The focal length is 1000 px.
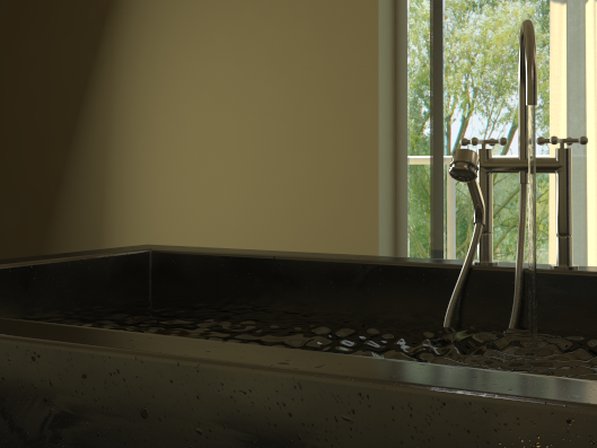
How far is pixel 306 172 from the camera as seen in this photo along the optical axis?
480cm

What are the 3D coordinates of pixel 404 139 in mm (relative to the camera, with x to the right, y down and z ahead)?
(498, -397, 4676)

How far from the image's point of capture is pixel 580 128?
13.1 ft

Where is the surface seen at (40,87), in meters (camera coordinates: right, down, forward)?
(-1.46, -0.78, 5.80)

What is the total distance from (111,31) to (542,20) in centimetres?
241

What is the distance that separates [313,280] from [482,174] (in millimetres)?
439

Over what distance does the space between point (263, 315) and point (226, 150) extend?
3.04 metres

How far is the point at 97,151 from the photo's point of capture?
5.57m

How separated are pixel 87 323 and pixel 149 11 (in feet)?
11.7

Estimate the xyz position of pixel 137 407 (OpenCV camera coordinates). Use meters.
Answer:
(-0.17, 0.19, 1.09)

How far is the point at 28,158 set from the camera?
19.3ft

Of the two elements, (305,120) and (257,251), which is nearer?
(257,251)

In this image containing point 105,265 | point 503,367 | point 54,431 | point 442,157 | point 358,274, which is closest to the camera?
point 54,431

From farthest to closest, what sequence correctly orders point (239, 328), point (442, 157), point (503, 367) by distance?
point (442, 157)
point (239, 328)
point (503, 367)

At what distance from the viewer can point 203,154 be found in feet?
16.9

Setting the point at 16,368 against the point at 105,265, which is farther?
the point at 105,265

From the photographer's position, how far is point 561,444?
0.83m

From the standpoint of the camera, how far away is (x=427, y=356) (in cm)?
162

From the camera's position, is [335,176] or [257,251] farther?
[335,176]

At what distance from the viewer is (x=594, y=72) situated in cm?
394

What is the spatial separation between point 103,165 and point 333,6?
1.65m

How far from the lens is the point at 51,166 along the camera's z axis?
18.9ft

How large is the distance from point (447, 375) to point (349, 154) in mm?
3753
